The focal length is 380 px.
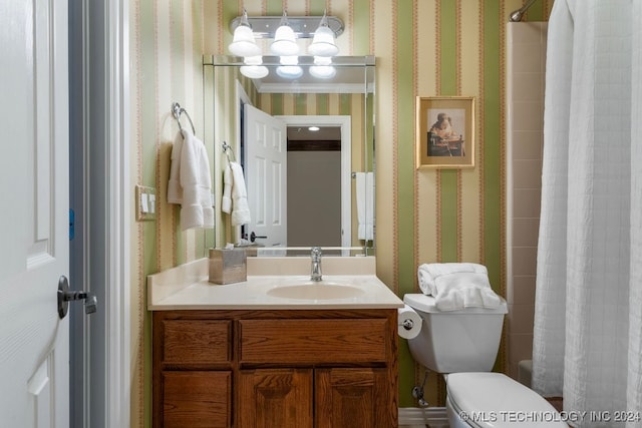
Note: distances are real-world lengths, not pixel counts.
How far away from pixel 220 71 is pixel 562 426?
2.00 metres

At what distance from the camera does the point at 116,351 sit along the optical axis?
1099 mm

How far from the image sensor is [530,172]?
6.18 feet

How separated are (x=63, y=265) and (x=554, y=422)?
146cm

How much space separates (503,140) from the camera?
194cm

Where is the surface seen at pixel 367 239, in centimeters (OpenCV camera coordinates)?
(24, 13, 194)

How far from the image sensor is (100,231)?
41.6 inches

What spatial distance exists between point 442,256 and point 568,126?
2.62ft

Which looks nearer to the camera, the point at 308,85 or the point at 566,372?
the point at 566,372

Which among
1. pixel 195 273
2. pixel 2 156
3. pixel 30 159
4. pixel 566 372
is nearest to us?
pixel 2 156

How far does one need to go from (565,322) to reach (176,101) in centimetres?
176

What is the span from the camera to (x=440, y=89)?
1.94m

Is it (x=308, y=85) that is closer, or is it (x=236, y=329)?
(x=236, y=329)

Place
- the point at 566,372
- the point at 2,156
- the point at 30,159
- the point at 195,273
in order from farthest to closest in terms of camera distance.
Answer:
the point at 195,273 > the point at 566,372 > the point at 30,159 > the point at 2,156

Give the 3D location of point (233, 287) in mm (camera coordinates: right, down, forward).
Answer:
(-373, 311, 1628)

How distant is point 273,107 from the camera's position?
6.33 feet

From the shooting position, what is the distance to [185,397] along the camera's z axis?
134cm

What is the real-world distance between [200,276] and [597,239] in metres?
1.56

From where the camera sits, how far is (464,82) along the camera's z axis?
1.94 meters

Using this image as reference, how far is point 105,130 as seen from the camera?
1060mm

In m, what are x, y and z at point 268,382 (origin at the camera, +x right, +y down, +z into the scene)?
(-0.18, 0.59, 1.33)

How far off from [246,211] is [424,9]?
136 cm

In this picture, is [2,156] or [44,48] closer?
[2,156]
